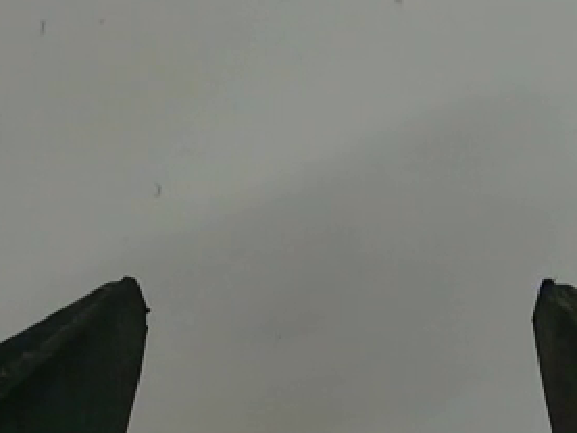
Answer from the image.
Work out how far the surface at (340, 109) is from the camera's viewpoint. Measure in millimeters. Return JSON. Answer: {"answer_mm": 415}
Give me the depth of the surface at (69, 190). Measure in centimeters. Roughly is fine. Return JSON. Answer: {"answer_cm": 48}
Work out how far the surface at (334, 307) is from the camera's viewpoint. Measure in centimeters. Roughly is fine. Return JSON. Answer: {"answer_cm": 43}
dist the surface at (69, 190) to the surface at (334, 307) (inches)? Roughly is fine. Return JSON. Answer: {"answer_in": 7}
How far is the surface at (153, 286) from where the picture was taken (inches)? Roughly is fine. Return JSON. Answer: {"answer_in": 18}
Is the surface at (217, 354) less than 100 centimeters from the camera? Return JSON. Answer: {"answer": true}
